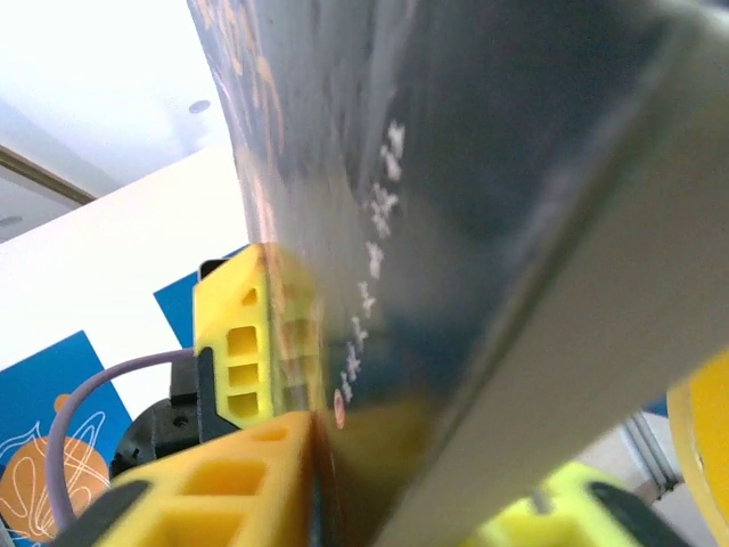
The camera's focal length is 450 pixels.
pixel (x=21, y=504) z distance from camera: 0.661 m
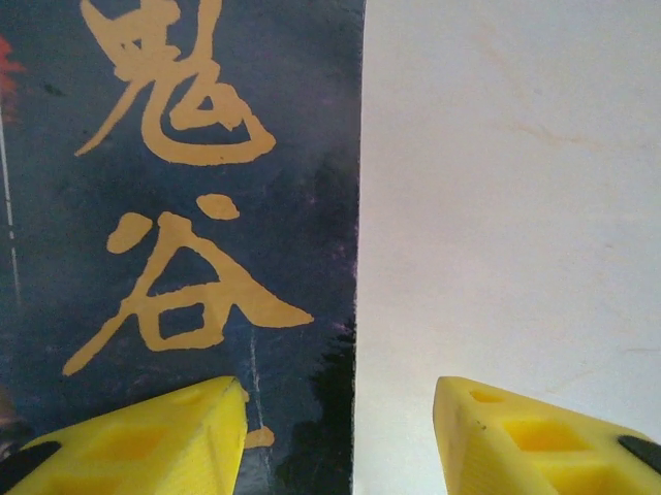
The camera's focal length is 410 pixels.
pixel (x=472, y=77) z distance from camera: 0.118 m
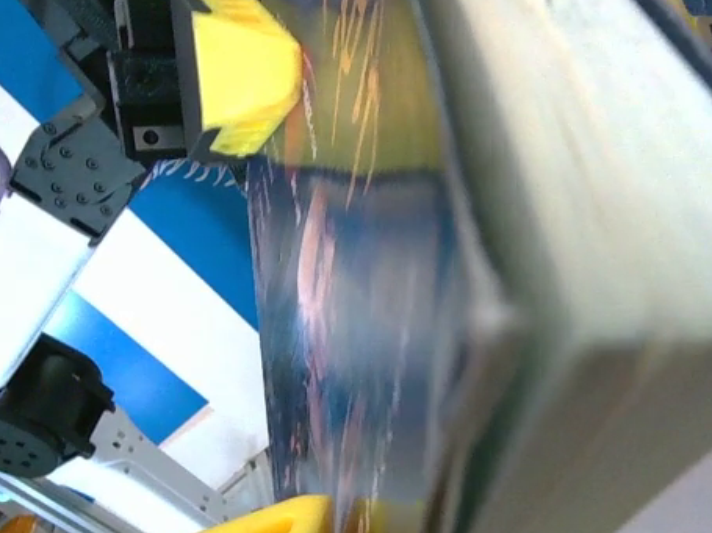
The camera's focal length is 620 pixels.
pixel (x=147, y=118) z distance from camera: 0.248 m
